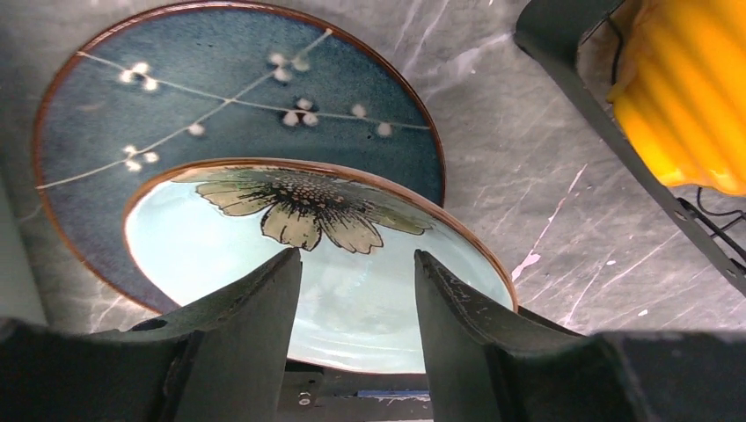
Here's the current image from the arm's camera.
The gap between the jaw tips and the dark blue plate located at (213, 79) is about 107 mm.
